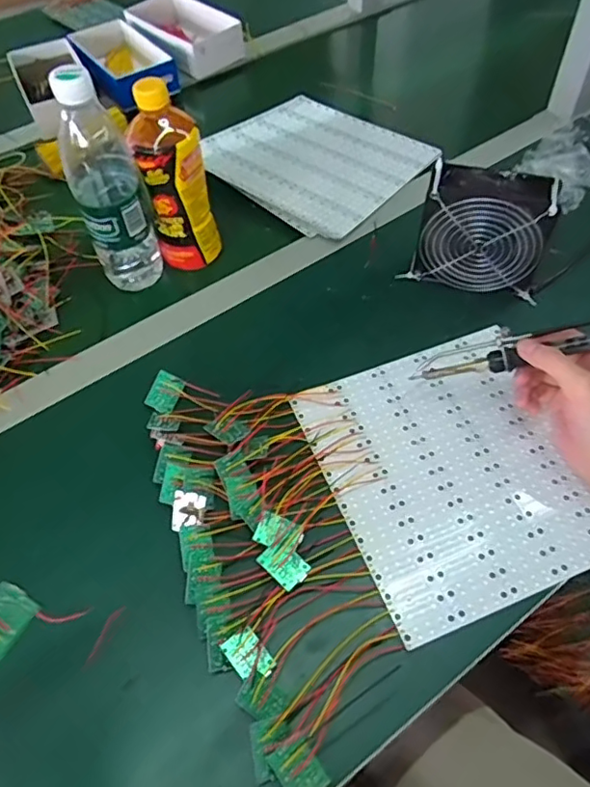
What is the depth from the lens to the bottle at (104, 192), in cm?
56.0
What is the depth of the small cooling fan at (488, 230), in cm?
57.5
